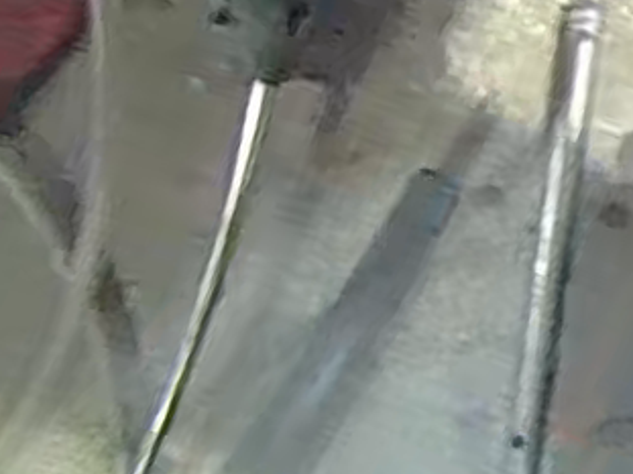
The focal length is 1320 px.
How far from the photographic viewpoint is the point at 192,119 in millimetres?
644

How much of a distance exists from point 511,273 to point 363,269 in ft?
0.226

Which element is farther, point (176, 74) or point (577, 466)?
point (176, 74)

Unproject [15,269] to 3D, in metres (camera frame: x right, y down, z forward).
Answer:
(-0.150, 0.017, 0.675)

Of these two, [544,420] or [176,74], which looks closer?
[544,420]

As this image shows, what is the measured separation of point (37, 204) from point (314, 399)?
16.0 centimetres

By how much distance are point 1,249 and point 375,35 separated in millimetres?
215

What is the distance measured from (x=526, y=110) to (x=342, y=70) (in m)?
0.090

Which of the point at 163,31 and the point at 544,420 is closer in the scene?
the point at 544,420

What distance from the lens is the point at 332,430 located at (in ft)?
1.930

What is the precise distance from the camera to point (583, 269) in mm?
590

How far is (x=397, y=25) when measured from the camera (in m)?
0.640

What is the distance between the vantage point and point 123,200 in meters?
0.636

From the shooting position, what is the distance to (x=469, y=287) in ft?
1.955

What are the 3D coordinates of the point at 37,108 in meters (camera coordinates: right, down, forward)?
(-0.132, -0.061, 0.643)

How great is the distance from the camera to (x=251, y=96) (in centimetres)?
61.3

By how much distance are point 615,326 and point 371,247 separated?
11.8 cm

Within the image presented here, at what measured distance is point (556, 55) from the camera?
2.026 ft

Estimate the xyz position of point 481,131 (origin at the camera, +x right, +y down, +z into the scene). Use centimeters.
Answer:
(7.8, -5.0, 61.9)

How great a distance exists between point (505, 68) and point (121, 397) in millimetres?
237

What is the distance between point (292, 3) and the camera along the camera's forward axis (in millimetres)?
623
